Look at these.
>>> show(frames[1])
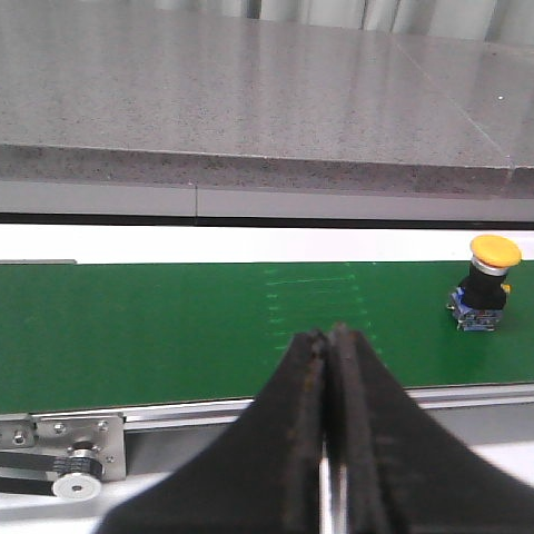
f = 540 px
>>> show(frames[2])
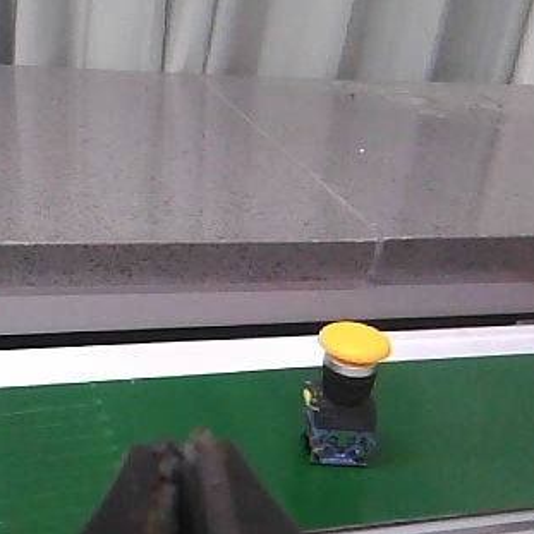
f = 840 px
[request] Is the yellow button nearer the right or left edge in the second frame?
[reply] Right.
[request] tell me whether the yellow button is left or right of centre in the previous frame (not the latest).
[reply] Right.
